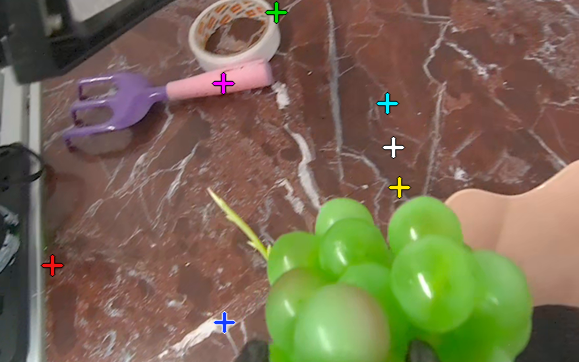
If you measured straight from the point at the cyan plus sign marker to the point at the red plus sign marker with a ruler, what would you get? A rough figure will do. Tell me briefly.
Close to 32 cm.
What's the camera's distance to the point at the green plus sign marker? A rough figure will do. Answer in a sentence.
It's 49 cm away.
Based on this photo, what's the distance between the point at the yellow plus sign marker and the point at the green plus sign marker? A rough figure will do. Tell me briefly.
Approximately 25 cm.
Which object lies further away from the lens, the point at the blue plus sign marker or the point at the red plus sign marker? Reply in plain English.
The point at the red plus sign marker, I'd say.
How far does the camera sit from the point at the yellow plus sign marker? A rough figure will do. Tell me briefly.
Roughly 37 cm from the viewpoint.
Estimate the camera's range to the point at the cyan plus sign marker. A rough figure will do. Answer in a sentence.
It's roughly 41 cm from the lens.
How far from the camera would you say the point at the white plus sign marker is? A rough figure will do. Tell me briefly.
39 cm.
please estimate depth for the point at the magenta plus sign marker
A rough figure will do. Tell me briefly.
Somewhere near 43 cm.
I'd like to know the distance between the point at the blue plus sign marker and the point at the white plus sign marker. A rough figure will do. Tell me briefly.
19 cm or so.
